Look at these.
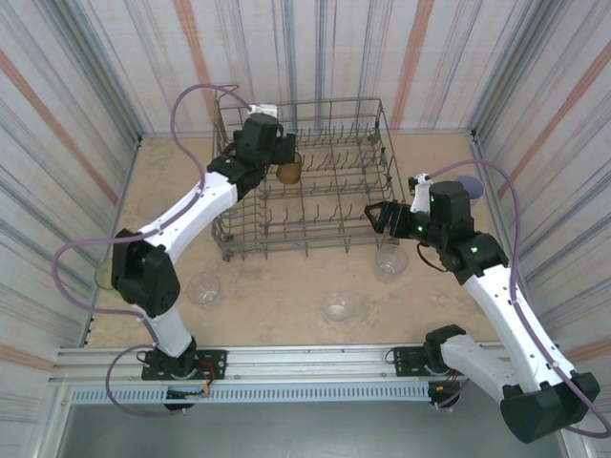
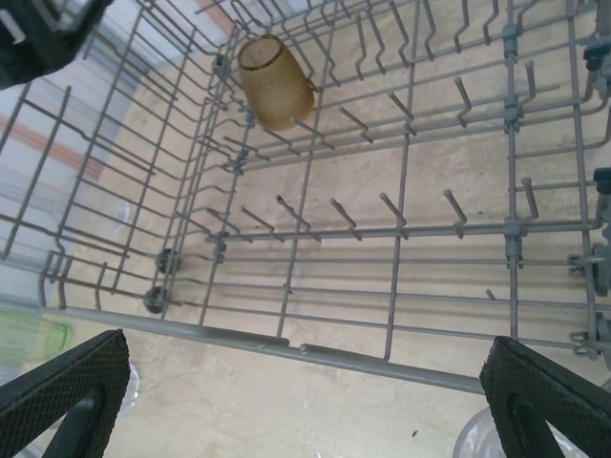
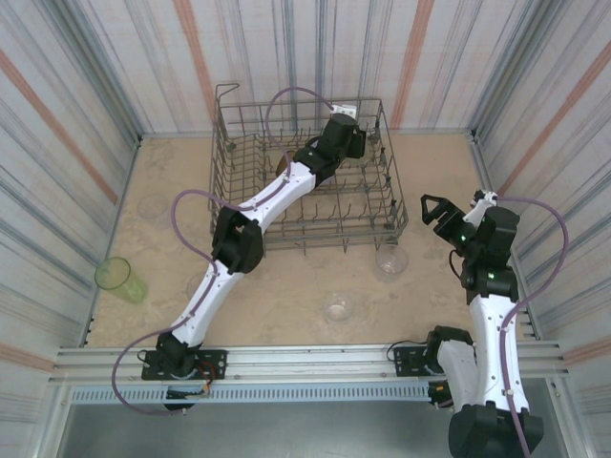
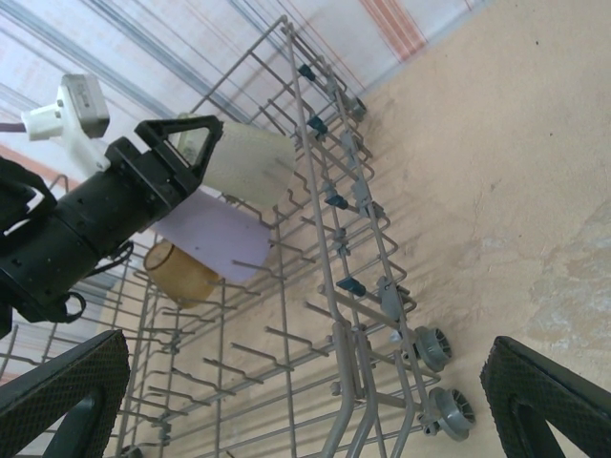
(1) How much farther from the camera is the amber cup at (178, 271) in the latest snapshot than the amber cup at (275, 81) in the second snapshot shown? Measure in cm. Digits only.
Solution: 9.2
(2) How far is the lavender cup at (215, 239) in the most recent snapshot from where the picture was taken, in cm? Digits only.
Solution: 41.0
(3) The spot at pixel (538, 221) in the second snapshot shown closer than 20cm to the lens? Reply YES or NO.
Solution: NO.
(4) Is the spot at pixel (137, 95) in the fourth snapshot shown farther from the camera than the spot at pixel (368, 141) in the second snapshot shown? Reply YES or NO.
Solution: YES.
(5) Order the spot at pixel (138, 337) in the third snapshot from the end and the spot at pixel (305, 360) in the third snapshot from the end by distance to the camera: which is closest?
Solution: spot at pixel (305, 360) in the third snapshot from the end
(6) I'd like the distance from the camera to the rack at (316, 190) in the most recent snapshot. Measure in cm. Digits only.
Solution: 25.3
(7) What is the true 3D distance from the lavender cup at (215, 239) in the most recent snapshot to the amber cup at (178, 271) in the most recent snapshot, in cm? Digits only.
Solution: 9.6
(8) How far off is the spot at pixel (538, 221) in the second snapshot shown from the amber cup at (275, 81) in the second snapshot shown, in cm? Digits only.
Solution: 26.8
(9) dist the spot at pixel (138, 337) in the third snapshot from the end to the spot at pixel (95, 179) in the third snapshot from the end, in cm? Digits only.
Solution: 44.4
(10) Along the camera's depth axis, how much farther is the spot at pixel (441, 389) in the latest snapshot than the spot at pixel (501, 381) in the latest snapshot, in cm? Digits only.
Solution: 19.0
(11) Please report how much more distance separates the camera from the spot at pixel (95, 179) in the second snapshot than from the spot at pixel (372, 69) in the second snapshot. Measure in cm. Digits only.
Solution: 35.6
